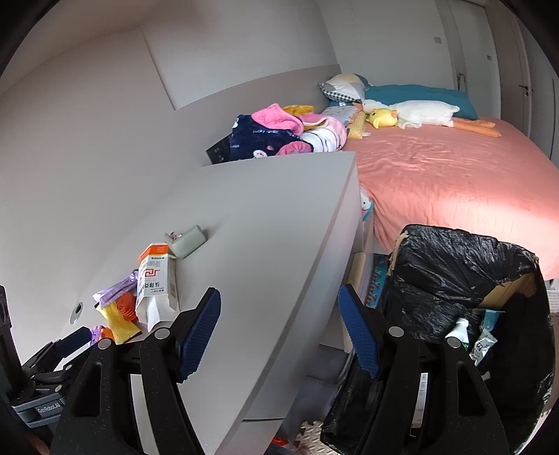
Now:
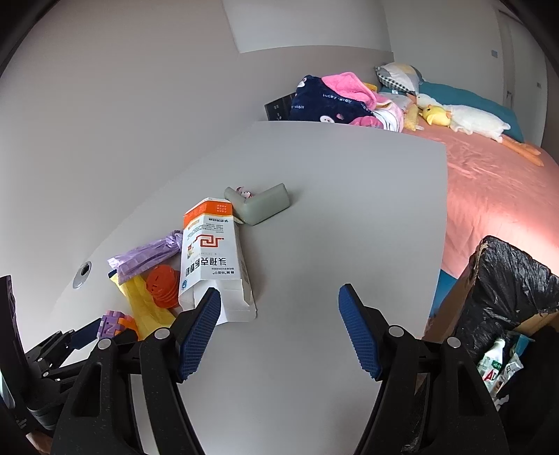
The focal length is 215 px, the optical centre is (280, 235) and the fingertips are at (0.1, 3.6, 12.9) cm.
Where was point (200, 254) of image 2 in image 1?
[144, 281]
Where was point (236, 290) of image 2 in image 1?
[165, 302]
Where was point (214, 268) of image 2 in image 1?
[152, 289]
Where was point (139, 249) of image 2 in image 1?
[113, 286]
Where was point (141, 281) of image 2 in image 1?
[114, 305]
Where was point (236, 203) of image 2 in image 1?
[169, 244]
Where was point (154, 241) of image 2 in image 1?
[122, 279]
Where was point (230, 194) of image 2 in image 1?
[166, 238]
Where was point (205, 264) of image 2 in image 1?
[147, 287]
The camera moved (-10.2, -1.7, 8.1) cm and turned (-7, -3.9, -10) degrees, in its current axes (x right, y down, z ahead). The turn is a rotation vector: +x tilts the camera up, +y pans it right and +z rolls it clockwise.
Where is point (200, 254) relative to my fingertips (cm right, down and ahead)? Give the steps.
Same point in image 1: (144, 281)
Lens distortion: too large to triangulate
Estimated depth ≈ 18.2 cm
Right of the camera ≈ -7.1 cm
Down from the camera ≈ 1.6 cm
From the fingertips = (right, down, depth) - fingertips = (-7.1, 1.6, 18.2) - (0.1, 3.6, 12.9) = (-7.2, -2.0, 5.3) cm
Would the fingertips close on that exact spot? no
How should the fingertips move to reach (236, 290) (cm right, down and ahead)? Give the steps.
Same point in image 1: (165, 302)
Lens distortion: too large to triangulate
Estimated depth ≈ 17.1 cm
Right of the camera ≈ -3.6 cm
Down from the camera ≈ 4.5 cm
From the fingertips = (right, down, depth) - fingertips = (-3.6, 4.5, 17.1) - (0.1, 3.6, 12.9) = (-3.7, 0.9, 4.2) cm
Would the fingertips close on that exact spot? no
